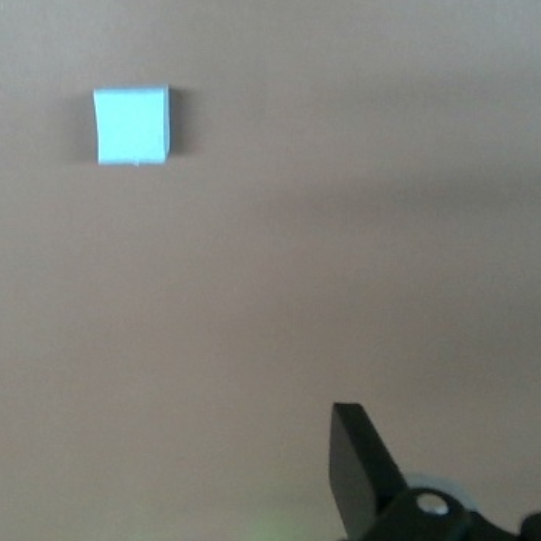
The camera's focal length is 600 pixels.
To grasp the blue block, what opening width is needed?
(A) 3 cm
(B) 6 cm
(B) 6 cm
